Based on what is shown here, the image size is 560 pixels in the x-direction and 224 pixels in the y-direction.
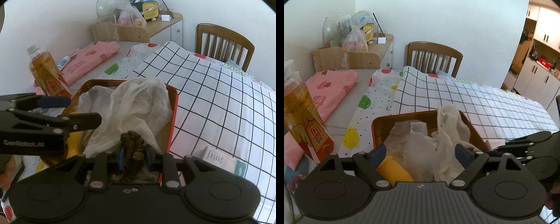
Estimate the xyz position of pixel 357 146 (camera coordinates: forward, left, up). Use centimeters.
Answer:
(23.4, 12.7, -6.3)

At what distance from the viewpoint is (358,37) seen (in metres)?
0.48

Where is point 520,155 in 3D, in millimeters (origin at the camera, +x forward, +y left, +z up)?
(138, -144, -59)

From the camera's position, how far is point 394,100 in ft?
1.12

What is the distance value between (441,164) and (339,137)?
220 mm

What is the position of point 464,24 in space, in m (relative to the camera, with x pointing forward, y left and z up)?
(0.879, -0.378, 0.792)

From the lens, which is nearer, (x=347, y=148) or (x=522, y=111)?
(x=347, y=148)

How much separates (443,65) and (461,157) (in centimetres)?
106.9

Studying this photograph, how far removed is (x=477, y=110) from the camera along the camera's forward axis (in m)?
0.39

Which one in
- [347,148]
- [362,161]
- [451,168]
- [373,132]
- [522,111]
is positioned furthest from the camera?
[522,111]

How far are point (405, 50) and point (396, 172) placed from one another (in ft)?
3.56

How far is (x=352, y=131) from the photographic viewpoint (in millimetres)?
257

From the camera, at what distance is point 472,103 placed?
41.3 cm

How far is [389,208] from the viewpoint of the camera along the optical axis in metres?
0.04

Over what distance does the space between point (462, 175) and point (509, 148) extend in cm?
14.3

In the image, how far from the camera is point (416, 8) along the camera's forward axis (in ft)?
2.54

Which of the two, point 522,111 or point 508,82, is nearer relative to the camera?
point 522,111

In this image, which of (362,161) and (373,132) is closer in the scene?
(362,161)

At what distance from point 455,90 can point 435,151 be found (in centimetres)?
32.6

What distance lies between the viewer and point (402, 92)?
0.37 m

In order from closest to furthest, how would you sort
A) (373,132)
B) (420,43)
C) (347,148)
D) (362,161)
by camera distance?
(362,161)
(373,132)
(347,148)
(420,43)

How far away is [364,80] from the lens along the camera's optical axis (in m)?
0.41

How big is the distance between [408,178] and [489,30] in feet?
4.39
